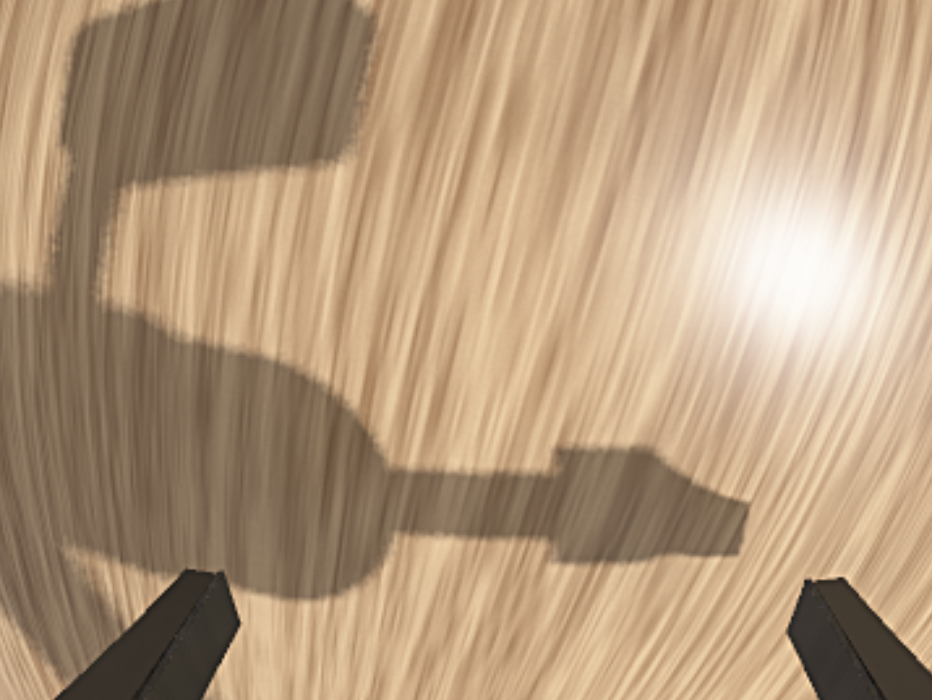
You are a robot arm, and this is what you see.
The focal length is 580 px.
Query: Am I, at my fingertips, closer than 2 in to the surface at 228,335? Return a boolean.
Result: False
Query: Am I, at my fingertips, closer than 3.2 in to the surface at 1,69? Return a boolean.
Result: False
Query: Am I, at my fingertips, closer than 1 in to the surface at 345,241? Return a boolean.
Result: False
